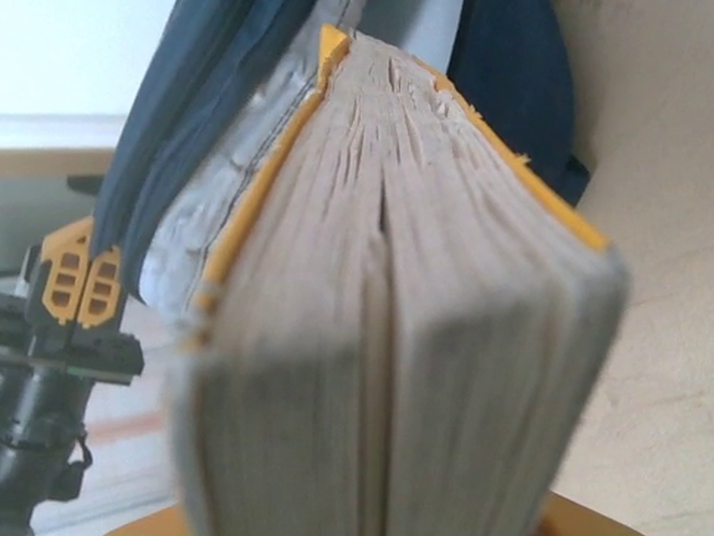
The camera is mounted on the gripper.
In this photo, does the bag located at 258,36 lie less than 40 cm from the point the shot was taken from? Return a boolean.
true
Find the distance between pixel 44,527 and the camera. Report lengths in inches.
Estimated at 30.4 in.
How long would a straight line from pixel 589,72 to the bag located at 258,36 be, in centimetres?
I get 15.4 cm.
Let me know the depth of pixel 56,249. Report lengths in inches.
Roughly 14.0 in.
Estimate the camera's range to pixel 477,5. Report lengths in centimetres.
Depth: 24.2 cm.
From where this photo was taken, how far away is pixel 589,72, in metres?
0.269 m or so.
